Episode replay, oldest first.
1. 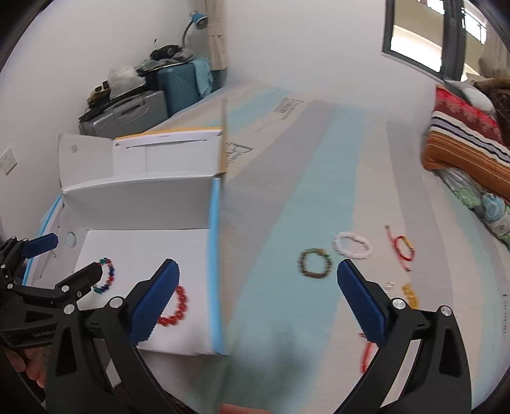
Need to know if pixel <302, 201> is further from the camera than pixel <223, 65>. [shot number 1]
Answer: no
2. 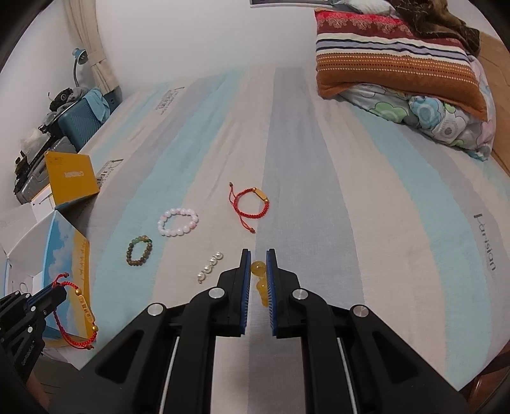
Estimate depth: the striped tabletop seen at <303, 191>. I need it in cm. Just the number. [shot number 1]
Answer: 45.8
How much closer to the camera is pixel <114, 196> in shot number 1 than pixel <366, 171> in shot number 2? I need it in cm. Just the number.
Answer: 9.5
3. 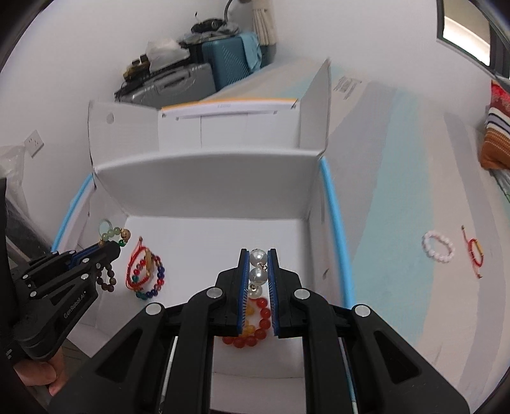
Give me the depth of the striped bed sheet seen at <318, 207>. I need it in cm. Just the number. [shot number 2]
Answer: 32.0
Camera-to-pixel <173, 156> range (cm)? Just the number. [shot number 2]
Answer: 47.9
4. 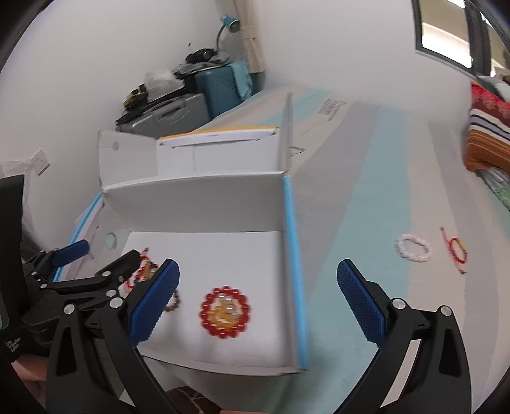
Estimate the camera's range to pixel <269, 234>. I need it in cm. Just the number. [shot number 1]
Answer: 35.8
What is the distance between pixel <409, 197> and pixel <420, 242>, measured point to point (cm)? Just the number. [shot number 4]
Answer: 15.0
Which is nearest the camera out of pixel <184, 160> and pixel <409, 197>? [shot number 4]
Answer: pixel <409, 197>
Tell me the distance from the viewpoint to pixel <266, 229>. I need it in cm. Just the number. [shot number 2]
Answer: 30.2
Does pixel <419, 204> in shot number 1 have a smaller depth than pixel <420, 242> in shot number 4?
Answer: no
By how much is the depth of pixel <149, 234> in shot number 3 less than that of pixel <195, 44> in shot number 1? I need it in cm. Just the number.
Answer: 62.9
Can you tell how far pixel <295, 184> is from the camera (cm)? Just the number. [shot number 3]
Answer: 23.7
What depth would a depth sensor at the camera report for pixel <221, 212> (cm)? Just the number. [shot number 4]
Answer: 31.3
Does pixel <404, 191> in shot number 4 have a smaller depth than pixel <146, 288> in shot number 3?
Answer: no
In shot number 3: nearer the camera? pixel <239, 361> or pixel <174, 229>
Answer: pixel <239, 361>
